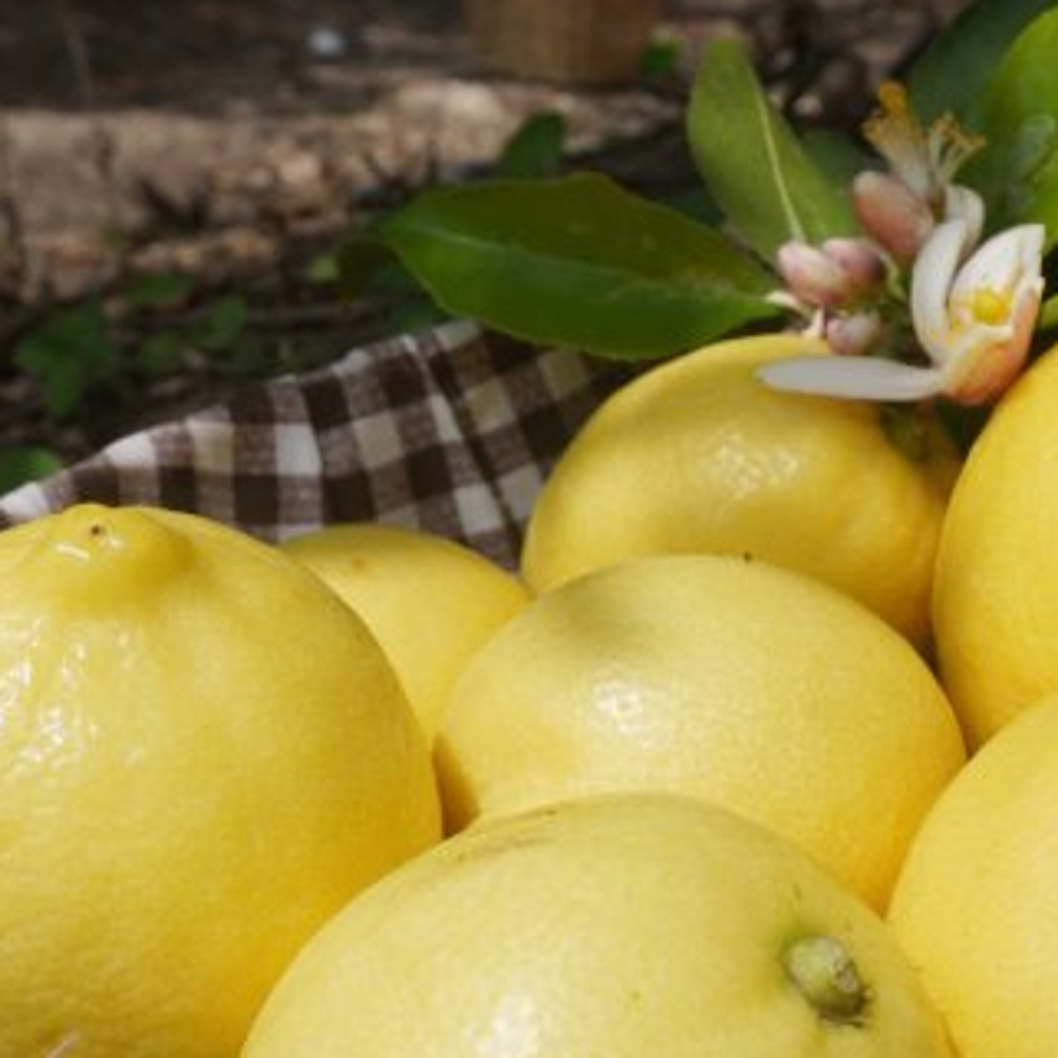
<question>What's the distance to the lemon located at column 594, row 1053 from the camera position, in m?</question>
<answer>~0.206 metres.</answer>
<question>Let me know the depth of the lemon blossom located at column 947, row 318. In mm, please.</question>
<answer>~302 millimetres.</answer>
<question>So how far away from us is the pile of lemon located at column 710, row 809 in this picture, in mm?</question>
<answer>~235 millimetres.</answer>
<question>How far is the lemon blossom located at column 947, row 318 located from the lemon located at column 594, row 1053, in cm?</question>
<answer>~12.7 centimetres.</answer>
